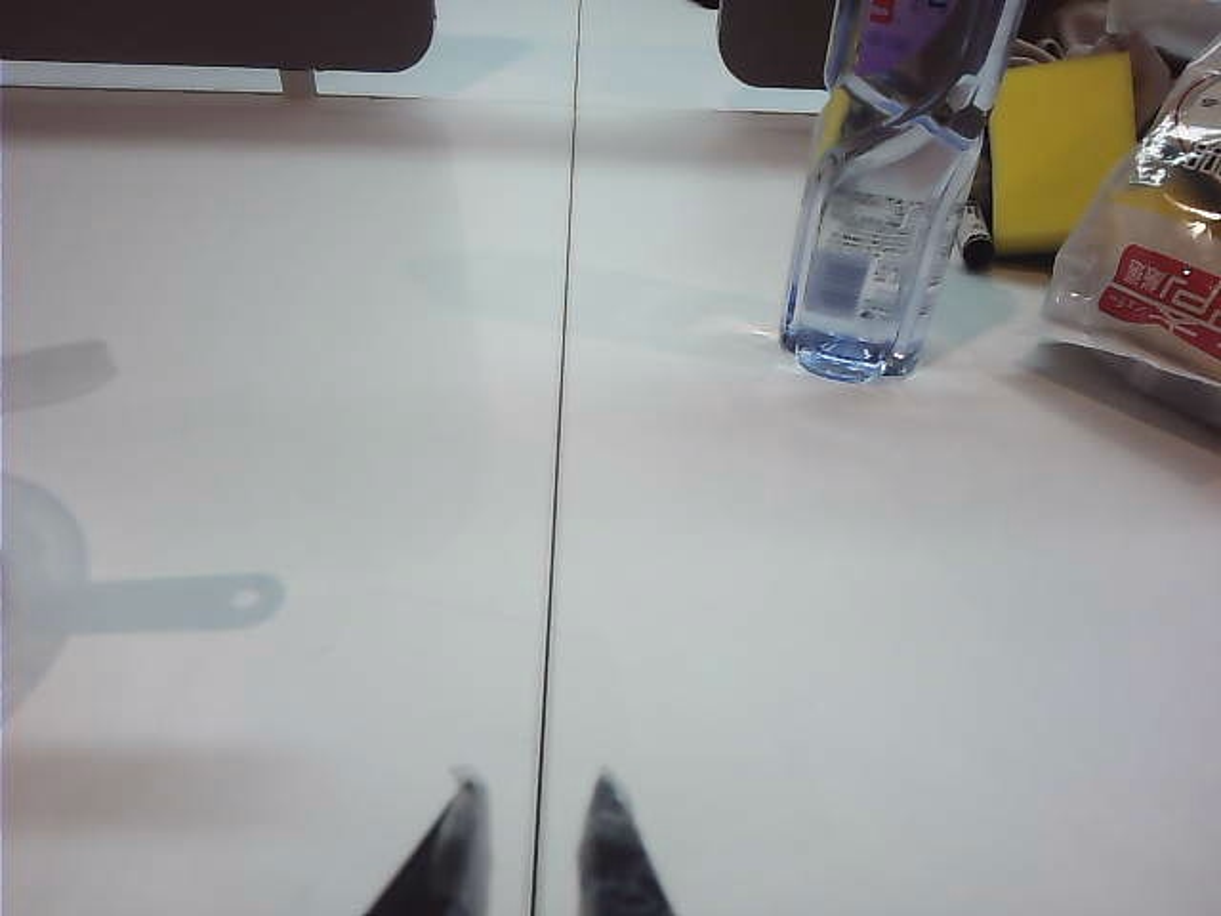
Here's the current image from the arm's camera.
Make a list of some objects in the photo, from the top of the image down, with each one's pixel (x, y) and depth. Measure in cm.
- clear plastic bottle: [912, 83]; 29.8 cm
- yellow sponge: [1059, 128]; 44.7 cm
- black marker: [975, 243]; 45.8 cm
- plastic snack bag: [1138, 281]; 34.4 cm

